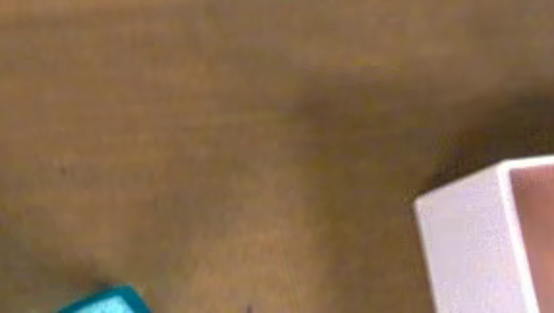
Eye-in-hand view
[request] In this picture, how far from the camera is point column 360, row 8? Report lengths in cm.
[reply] 42.9 centimeters
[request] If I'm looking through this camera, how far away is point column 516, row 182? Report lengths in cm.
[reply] 41.4 centimeters
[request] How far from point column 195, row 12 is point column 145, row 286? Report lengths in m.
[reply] 0.177 meters
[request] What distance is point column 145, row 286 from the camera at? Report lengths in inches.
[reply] 13.9 inches
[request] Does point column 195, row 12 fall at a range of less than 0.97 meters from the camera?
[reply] yes
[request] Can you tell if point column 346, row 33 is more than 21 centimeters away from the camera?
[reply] yes
